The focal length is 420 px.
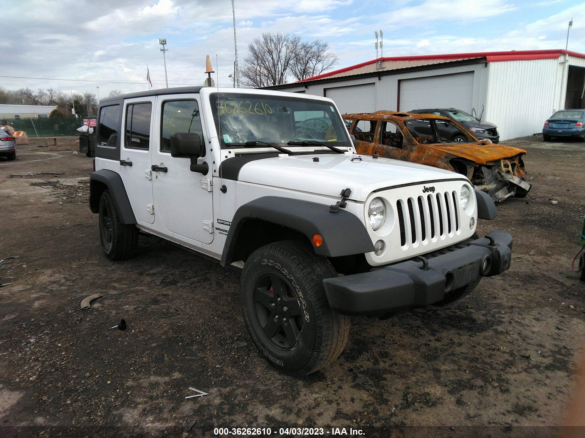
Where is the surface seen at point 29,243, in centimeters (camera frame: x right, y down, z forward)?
(-373, 34, 596)

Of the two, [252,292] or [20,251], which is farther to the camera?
[20,251]

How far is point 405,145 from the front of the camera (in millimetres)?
7957

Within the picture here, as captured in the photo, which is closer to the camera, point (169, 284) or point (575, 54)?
point (169, 284)

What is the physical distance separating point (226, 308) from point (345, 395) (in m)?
1.54

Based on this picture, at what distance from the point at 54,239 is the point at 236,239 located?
173 inches

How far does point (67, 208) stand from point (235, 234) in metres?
6.70

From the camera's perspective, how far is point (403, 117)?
8.27m

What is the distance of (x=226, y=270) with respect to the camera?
15.6ft

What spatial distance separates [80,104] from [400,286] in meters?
75.0

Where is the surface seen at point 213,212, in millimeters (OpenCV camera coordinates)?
(-630, -55, 3352)

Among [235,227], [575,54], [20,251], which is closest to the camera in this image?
[235,227]

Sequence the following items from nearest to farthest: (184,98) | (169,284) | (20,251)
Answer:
(184,98) < (169,284) < (20,251)

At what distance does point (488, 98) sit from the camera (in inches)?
661

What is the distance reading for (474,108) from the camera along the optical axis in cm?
1725

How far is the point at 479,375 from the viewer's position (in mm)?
2791

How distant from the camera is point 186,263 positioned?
5023 mm

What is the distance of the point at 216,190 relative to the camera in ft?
10.8

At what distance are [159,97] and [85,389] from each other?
2.58 meters

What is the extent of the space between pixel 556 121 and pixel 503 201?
12.6m

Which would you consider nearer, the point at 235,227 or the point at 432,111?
the point at 235,227

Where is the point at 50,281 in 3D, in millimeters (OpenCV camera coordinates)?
(-2577, 672, 4484)

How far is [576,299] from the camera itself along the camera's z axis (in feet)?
12.9
